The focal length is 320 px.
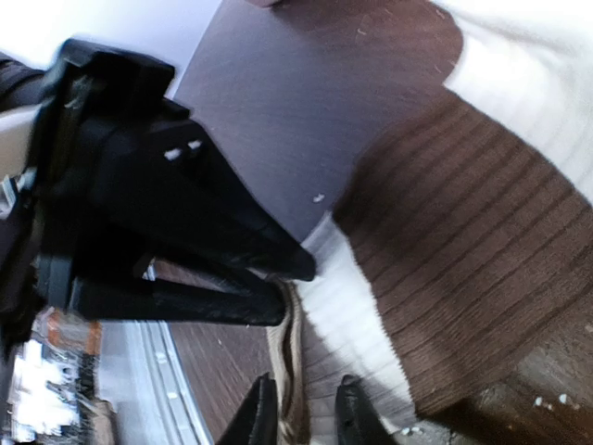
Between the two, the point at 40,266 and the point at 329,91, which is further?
the point at 329,91

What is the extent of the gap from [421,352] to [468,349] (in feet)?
0.05

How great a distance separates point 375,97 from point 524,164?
6.7 cm

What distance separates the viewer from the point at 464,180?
0.266 ft

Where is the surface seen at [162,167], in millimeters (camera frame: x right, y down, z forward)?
(-37, -14, 77)

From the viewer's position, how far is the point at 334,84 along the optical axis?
0.459 feet

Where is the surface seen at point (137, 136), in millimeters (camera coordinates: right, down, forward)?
(-43, -22, 74)

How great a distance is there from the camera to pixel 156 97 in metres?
0.10

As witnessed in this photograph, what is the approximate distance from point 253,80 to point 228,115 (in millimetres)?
38

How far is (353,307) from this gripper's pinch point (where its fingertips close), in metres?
0.03

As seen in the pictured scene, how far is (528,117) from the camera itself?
67mm

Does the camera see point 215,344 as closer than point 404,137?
No

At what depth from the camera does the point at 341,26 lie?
0.488 feet

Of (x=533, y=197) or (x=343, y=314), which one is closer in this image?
(x=533, y=197)

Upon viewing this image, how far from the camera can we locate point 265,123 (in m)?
0.19

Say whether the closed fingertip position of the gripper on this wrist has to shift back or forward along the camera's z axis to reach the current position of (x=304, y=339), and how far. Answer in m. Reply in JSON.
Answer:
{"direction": "forward", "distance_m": 0.024}

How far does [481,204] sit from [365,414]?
0.06 meters

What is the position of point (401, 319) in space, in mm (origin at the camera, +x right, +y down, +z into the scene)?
(30, 29, 87)

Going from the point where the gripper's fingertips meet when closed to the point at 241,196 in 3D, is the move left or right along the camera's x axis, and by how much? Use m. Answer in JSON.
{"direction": "left", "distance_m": 0.025}

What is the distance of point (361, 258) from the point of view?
105 millimetres

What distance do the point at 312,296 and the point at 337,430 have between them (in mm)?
51

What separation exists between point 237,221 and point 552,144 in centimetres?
9.2

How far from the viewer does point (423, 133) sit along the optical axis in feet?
0.31

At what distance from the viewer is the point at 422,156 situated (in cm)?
9.4

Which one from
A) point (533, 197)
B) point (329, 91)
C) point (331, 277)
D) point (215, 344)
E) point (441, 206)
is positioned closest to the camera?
point (533, 197)

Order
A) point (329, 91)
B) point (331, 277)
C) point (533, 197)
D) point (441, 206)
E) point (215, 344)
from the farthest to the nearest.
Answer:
point (215, 344), point (329, 91), point (331, 277), point (441, 206), point (533, 197)

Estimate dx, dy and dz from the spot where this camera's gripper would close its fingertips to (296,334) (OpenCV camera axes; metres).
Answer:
(-0.003, -0.010, 0.025)
